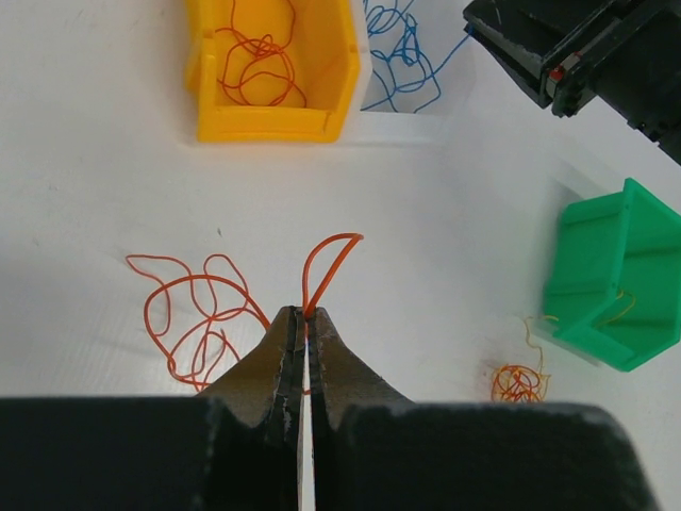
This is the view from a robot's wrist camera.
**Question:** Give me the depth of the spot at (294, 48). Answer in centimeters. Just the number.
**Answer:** 41.5

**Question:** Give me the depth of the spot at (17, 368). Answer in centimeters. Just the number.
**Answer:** 29.4

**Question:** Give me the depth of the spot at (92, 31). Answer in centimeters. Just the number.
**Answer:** 34.4

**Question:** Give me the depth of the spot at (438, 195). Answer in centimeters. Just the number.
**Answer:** 48.3

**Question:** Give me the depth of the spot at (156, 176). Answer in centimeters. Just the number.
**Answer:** 35.3

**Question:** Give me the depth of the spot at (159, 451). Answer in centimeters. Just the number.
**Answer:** 3.1

